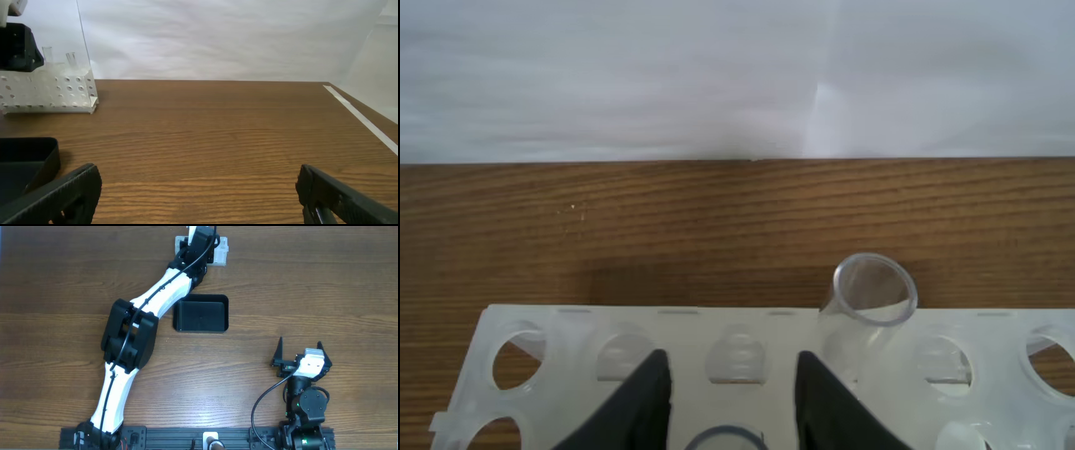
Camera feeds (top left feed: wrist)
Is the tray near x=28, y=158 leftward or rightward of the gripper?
left
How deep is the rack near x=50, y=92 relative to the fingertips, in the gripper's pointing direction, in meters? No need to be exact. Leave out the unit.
0.28
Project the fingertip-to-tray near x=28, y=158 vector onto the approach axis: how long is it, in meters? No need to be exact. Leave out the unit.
0.13
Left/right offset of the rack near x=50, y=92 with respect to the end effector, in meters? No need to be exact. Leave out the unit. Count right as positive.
-0.32
